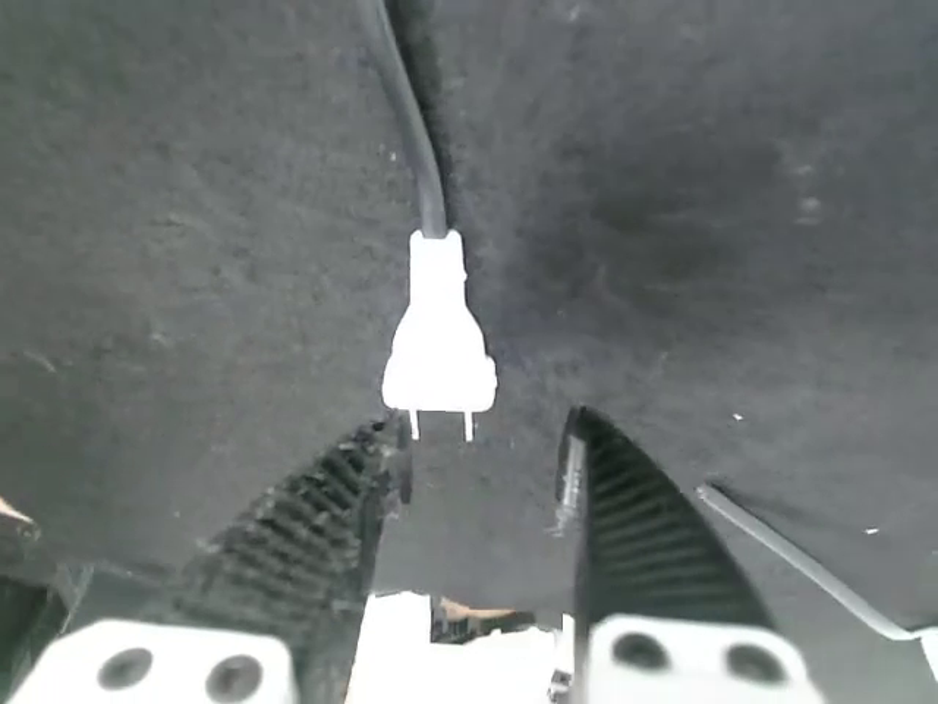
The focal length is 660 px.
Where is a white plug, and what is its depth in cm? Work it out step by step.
Position in the image: (441, 370)
Edges: (438, 412), (443, 240)
Size in pixels = √((443 − 438)² + (412 − 240)²) = 172 px
Real size ≈ 3.2 cm
Distance from the camera = focal length × real size ÷ size in pixels = 660 × 3.2 ÷ 172 = 12.3 cm
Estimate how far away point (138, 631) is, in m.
0.078
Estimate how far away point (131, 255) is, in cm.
13.8
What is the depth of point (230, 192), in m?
0.126
